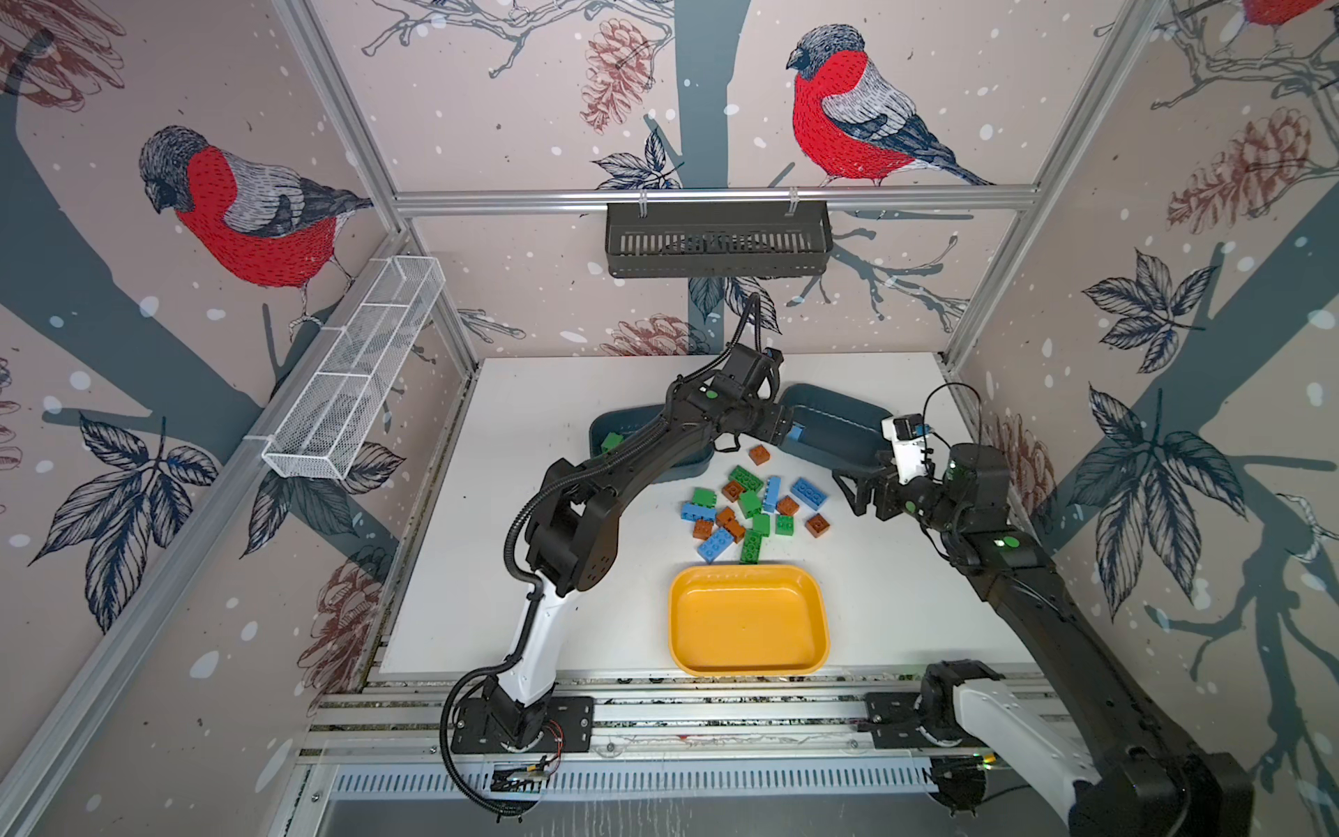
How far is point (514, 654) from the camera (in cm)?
60.9
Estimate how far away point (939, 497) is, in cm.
66.5
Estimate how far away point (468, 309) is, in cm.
118.6
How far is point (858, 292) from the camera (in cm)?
116.8
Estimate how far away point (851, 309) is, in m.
1.205
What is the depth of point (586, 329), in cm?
123.6
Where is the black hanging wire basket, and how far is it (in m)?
(681, 239), 1.102 m
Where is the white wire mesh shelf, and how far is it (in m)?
(328, 420), 0.732 m
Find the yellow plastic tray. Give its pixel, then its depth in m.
(727, 619), 0.845 m
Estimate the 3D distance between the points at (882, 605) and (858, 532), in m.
0.134
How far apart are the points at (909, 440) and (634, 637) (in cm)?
52.9
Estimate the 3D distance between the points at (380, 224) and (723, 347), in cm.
77.1
